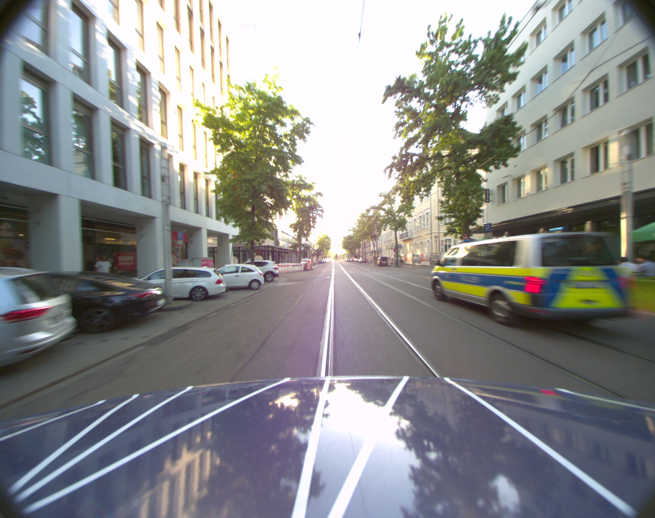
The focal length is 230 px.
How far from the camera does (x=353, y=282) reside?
51.5ft

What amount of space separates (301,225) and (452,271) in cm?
2753

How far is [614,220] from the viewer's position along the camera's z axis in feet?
37.3

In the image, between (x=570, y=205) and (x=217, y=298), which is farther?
(x=570, y=205)

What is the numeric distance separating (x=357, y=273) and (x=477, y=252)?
19.6 meters

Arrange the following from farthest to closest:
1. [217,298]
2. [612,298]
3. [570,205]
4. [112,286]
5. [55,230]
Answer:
[570,205] > [217,298] > [55,230] > [112,286] > [612,298]

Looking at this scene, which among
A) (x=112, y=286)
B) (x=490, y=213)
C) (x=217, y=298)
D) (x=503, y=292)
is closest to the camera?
(x=503, y=292)

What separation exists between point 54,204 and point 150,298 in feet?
16.5

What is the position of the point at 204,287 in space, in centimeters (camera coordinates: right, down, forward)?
(-526, 109, 970)

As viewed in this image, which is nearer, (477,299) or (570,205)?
(477,299)

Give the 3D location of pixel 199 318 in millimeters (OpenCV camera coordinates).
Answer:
(-4230, 1846, 7539)

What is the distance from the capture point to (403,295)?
10157 mm

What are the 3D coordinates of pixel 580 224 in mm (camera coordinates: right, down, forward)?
(14153, -2054, 12939)

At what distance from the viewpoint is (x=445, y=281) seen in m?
7.38

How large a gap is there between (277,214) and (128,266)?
948cm

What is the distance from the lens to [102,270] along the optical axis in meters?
10.6

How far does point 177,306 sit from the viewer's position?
857 cm

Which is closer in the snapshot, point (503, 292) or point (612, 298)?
point (612, 298)

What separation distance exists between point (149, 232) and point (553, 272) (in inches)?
585

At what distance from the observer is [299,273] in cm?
2723

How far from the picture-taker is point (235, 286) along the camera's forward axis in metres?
12.6

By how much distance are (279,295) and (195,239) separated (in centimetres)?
814

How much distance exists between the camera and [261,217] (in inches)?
541
